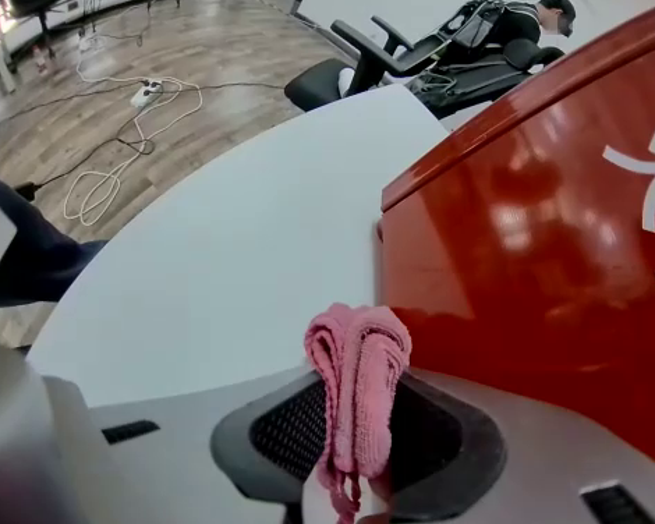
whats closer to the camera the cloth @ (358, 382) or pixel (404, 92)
The cloth @ (358, 382)

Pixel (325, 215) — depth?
~15.7cm

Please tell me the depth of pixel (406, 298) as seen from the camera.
~11.4cm

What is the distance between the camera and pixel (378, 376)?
~7.7cm

